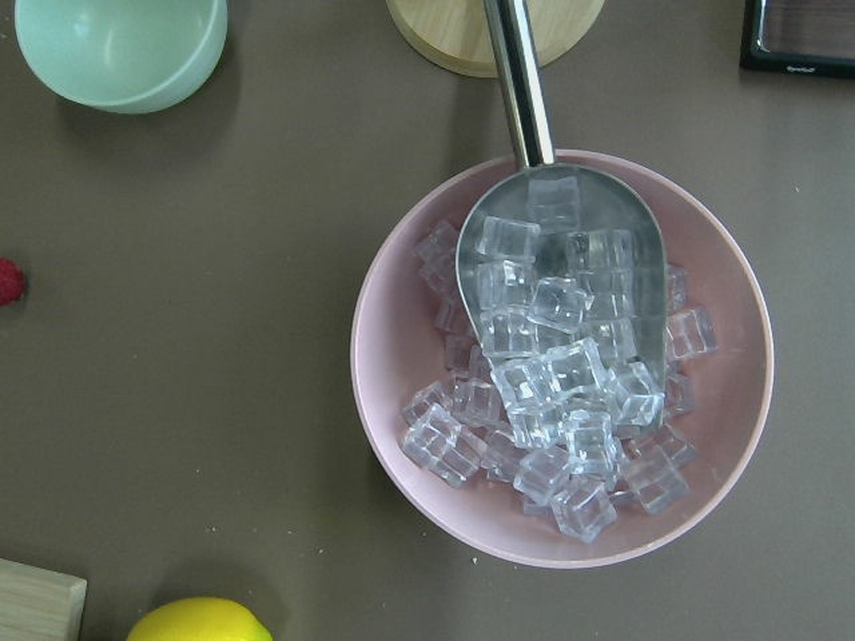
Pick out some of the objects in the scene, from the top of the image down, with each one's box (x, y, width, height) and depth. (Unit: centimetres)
1. light green bowl: [15, 0, 212, 114], 43.0 cm
2. round wooden board: [387, 0, 218, 77], 40.4 cm
3. pink bowl: [351, 151, 423, 417], 34.8 cm
4. clear ice cube: [526, 175, 55, 59], 30.7 cm
5. clear ice cube: [476, 216, 65, 47], 31.1 cm
6. clear ice cube: [566, 230, 69, 42], 30.5 cm
7. red raspberry: [0, 258, 25, 48], 41.6 cm
8. clear ice cube: [476, 260, 58, 50], 31.1 cm
9. clear ice cube: [528, 276, 65, 57], 30.5 cm
10. clear ice cube: [665, 307, 52, 54], 33.1 cm
11. clear ice cube: [481, 307, 55, 52], 30.9 cm
12. clear ice cube: [542, 338, 65, 60], 29.8 cm
13. clear ice cube: [492, 358, 64, 51], 30.5 cm
14. clear ice cube: [608, 362, 56, 65], 29.5 cm
15. clear ice cube: [508, 403, 56, 46], 30.5 cm
16. clear ice cube: [513, 446, 57, 59], 30.9 cm
17. clear ice cube: [620, 446, 69, 68], 30.8 cm
18. clear ice cube: [550, 477, 67, 67], 30.7 cm
19. light wooden block: [0, 560, 87, 81], 40.1 cm

